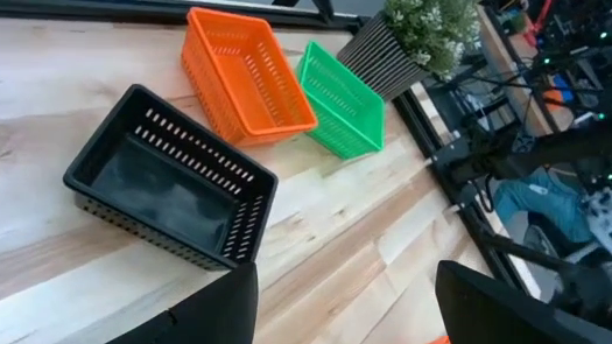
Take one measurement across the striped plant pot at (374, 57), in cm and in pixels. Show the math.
Physical span ≈ 12.7 cm
Edge pixels: (358, 32), (402, 91)
Apparent span = √((402 − 358)² + (91 − 32)²) = 74 px
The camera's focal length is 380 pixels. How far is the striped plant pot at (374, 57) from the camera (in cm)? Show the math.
Depth = focal length × physical span ÷ apparent span = 380 × 12.7 ÷ 74 = 65.2 cm
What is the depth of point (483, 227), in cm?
78.1
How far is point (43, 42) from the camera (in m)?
0.34
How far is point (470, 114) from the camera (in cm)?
290.4
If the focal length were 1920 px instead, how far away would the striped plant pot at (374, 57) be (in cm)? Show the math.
Depth = focal length × physical span ÷ apparent span = 1920 × 12.7 ÷ 74 = 329.5 cm
